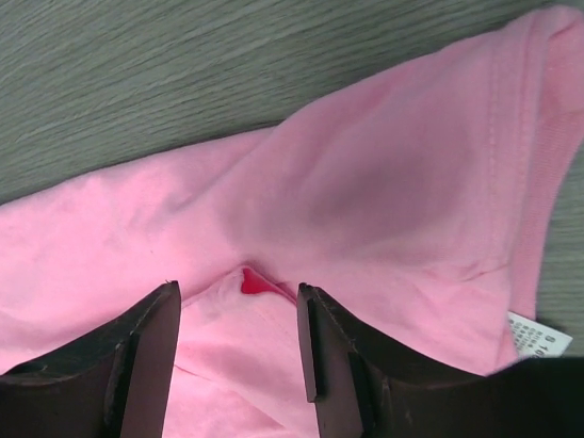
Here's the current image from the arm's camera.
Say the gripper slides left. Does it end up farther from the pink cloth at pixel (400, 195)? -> Yes.
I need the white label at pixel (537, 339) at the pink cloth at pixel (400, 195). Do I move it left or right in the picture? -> Left.
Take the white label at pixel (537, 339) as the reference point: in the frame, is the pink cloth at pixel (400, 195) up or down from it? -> Up.
